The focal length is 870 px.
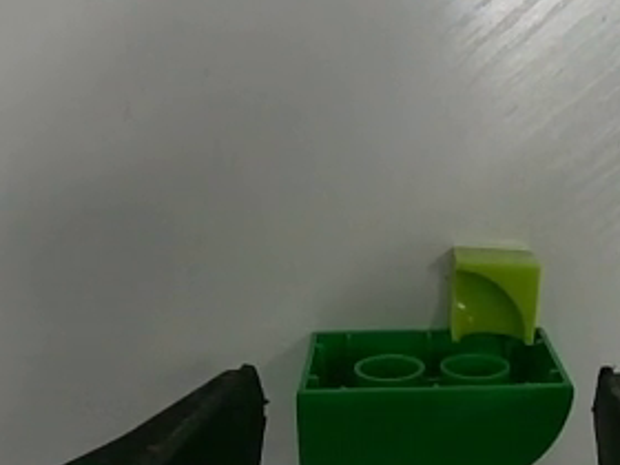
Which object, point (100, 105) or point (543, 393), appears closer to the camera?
point (543, 393)

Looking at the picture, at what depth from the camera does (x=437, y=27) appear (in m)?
0.161

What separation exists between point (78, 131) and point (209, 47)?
0.029 meters

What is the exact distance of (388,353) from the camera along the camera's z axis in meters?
0.170

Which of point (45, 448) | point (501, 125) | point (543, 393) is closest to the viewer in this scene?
point (543, 393)

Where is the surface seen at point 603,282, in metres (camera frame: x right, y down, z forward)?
(0.059, 0.010, 0.168)

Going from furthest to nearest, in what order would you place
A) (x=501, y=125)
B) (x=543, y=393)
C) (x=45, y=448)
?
(x=45, y=448)
(x=501, y=125)
(x=543, y=393)

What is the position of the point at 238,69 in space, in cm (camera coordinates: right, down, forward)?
(-1.3, -3.0, 16.6)

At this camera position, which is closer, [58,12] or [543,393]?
[543,393]

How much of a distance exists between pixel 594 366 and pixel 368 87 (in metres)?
0.073

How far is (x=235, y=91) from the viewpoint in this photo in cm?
16.7

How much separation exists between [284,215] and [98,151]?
0.118 feet

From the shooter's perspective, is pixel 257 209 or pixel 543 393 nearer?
pixel 543 393

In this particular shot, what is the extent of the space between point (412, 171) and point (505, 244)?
2.3cm

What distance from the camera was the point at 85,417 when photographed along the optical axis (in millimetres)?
184

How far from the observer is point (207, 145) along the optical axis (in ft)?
0.557

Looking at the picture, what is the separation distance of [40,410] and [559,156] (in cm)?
11.5

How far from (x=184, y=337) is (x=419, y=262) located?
0.049 metres

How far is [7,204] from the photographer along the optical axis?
176 millimetres

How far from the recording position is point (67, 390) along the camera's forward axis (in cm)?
18.3

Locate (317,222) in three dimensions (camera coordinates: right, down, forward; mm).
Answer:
(2, -2, 171)

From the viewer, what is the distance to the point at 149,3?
165 mm

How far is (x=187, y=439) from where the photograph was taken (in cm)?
11.5
